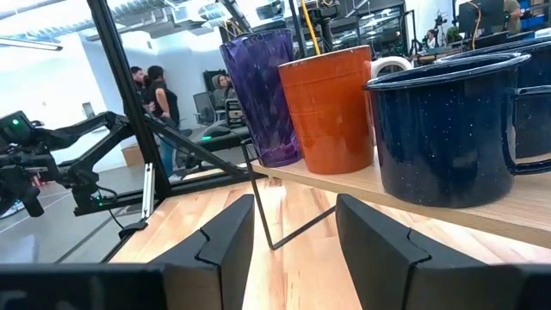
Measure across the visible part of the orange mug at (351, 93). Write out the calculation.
Physical size: about 12.0 cm
Endpoints: (341, 51), (368, 164)
Size in pixels = sqrt((368 - 341)^2 + (164 - 51)^2) = 116 px
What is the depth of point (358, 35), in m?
4.20
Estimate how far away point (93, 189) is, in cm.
81.5
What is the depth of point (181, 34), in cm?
429.7
